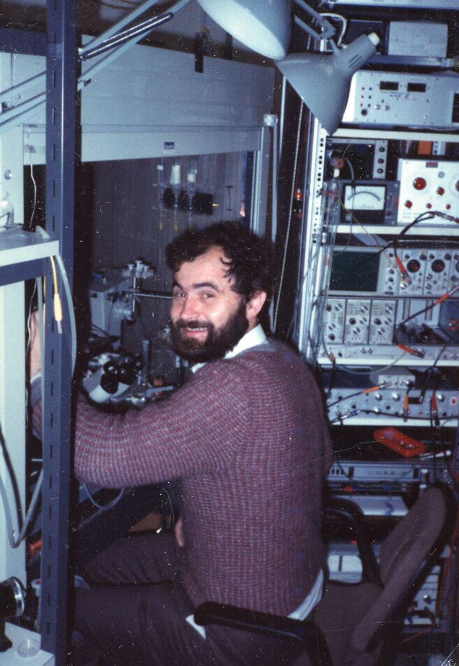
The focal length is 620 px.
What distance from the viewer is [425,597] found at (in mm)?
2494

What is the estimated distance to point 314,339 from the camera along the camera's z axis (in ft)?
7.57

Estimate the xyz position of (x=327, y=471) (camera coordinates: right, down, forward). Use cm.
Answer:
(29, 41, 183)

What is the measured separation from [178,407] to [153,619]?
2.00ft

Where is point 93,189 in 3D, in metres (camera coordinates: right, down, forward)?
(-0.52, -0.55, 2.36)

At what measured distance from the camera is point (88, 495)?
154 cm

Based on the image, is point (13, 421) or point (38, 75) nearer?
point (38, 75)

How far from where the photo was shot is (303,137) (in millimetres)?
2338

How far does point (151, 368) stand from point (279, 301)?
0.58m

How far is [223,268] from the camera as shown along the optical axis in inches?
64.8

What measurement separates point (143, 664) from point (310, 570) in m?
0.50

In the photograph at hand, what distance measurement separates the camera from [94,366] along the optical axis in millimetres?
1811

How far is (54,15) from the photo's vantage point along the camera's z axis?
849mm

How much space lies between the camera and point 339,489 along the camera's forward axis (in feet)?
8.01

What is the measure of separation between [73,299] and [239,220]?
137 centimetres

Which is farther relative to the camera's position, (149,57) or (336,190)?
(336,190)

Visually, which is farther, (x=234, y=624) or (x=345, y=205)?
(x=345, y=205)

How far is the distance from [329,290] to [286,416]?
3.13 feet

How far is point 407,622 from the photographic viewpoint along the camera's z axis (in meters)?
2.50

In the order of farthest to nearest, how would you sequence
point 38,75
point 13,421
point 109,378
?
point 109,378 → point 13,421 → point 38,75

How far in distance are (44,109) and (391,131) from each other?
139 centimetres

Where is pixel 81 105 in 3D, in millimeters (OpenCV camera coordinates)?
(-285, -438, 1191)

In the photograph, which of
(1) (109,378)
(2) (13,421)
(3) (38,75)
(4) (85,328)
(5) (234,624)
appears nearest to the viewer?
(3) (38,75)
